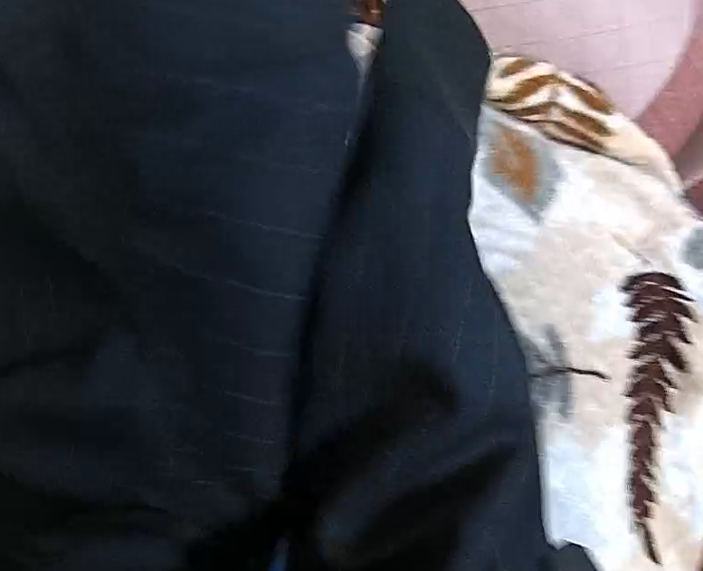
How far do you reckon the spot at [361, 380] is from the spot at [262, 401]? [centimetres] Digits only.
1.9
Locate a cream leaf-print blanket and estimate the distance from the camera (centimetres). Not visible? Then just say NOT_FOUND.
[618, 306], 35.6 centimetres
